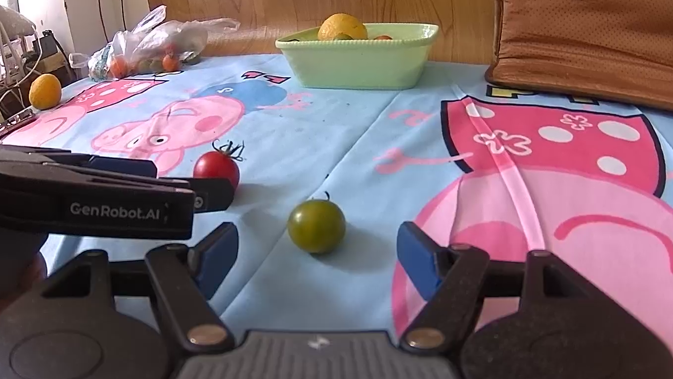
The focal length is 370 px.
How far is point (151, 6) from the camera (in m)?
0.764
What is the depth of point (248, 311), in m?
0.142
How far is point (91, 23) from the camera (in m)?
0.771
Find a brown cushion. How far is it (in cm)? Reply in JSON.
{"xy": [609, 6], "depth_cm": 34.0}
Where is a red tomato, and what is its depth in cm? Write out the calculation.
Pixel: (219, 162)
Edge pixels: (200, 156), (238, 167)
Apparent size = √((238 − 200)² + (167 − 156)²) = 40 px
Actual size ≈ 2.4 cm
Distance = focal length × actual size / apparent size = 370 × 2.4 / 40 = 22.2 cm
